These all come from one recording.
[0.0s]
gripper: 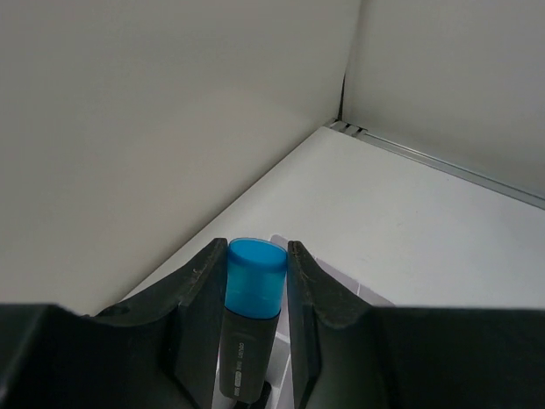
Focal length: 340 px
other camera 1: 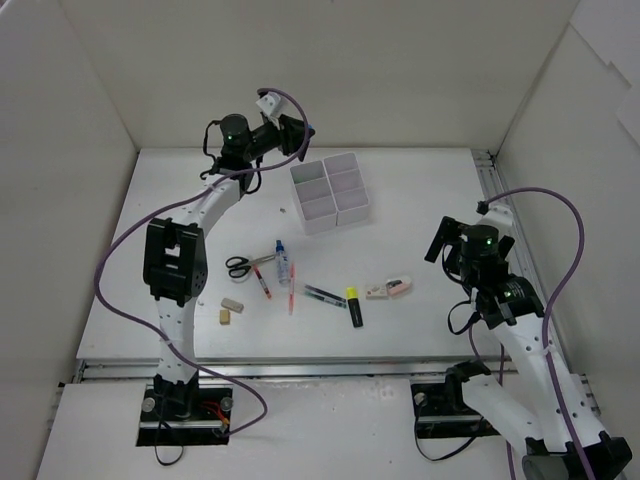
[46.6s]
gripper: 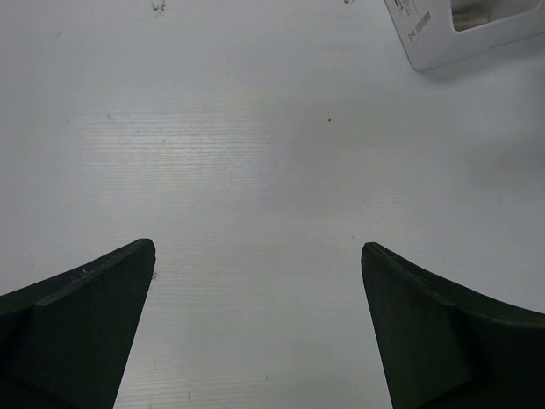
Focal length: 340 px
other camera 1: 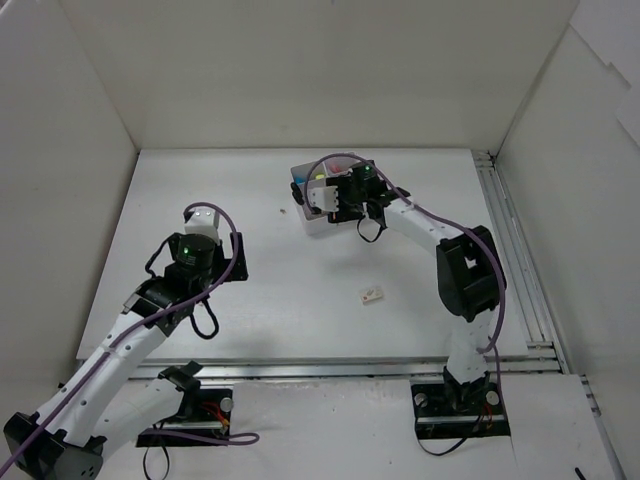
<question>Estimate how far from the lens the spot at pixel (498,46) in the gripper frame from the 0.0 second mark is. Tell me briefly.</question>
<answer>577mm, roughly.</answer>
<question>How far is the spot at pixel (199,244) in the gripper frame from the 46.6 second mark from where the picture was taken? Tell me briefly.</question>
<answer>324mm or so.</answer>
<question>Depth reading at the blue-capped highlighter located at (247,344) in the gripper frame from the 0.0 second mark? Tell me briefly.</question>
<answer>142mm, roughly.</answer>
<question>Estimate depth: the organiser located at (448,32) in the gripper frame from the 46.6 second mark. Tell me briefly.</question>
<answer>It's roughly 306mm from the lens.</answer>
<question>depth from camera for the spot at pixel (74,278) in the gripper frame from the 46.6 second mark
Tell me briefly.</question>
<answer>That's 97mm.</answer>
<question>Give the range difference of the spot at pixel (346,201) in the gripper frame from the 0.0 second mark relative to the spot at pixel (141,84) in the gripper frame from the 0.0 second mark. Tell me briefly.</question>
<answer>253mm farther.</answer>
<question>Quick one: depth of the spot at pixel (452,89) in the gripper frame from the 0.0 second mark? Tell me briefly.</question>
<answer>652mm.</answer>
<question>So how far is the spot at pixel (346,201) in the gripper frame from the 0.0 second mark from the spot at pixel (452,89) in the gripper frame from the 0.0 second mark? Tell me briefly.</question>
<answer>Best guess: 316mm.</answer>
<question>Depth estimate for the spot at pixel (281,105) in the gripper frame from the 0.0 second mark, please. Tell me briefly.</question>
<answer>I'd say 569mm.</answer>
